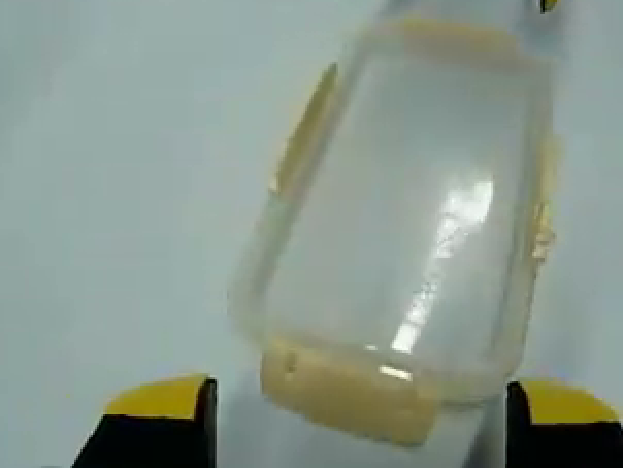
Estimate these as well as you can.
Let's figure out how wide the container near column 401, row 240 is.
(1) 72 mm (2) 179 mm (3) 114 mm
3
